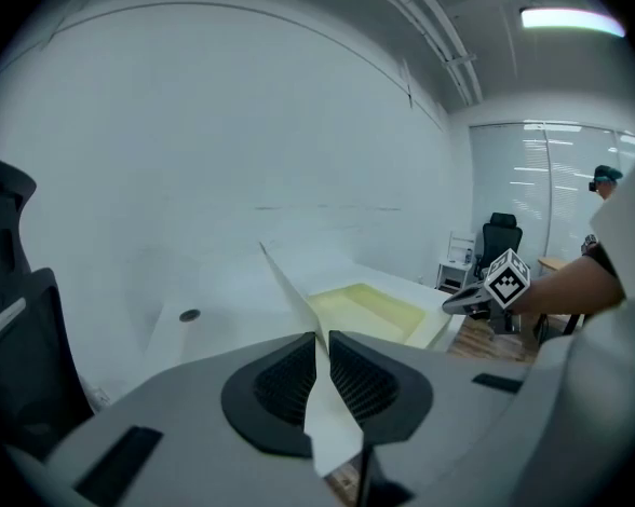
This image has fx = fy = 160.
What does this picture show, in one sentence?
A wide-angle view from a gripper pinching a thin white sheet near a pale yellow container on a white table in an office-like room.
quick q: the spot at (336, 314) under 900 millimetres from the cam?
Yes
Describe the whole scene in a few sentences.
A gripper with two dark ribbed fingers holds a thin white sheet over a white table, where a pale yellow open container sits. A person's arm reaches in from the right next to a cube with a black-and-white marker, and another person stands in the background. The room has plain white walls, dark office chairs and a glass partition with blinds.
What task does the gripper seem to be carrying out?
Handling a thin white sheet
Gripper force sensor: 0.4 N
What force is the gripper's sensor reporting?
The gripper's force sensor reports 0.4 N.
